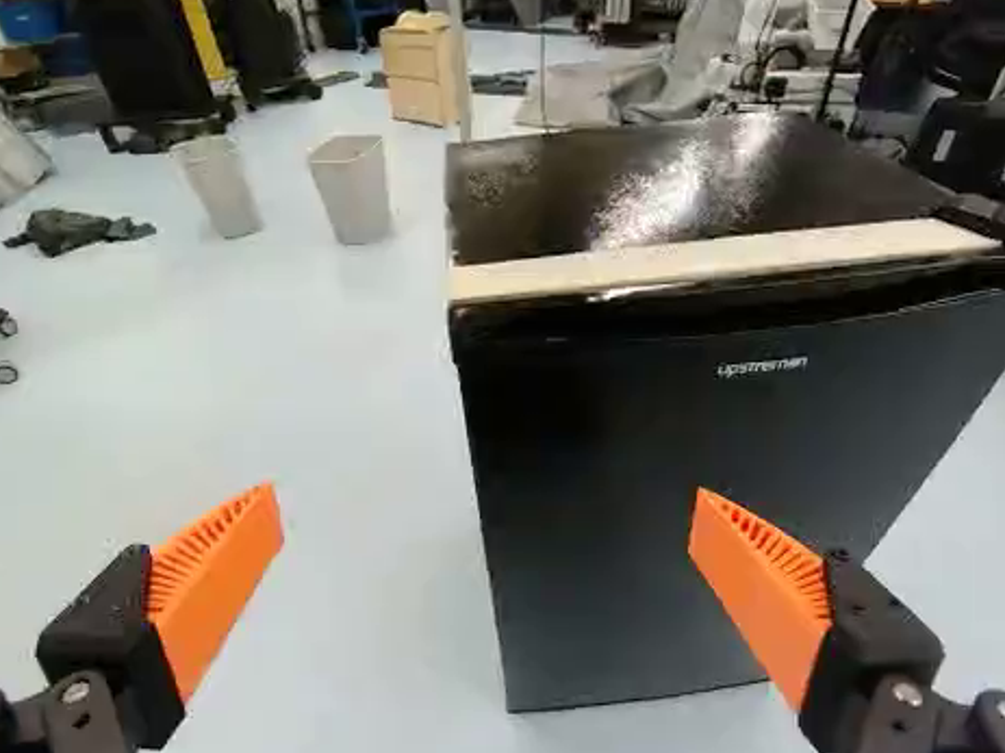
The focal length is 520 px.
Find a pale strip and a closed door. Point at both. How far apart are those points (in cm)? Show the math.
Pale strip: pixel (734, 261), depth ≈ 39.9 cm
Closed door: pixel (667, 495), depth ≈ 50.5 cm
Gap in the image plane ≈ 20.4 cm
Depth gap = 50.5 - 39.9 = 10.6 cm
Distance = √(gap in the image plane² + depth gap²) = √(20.4² + 10.6²) = 23.0 cm
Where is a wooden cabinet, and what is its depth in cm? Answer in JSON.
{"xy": [420, 70], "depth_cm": 320.3}
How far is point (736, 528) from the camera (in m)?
0.154
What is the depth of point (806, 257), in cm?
39.7
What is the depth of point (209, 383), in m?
1.612
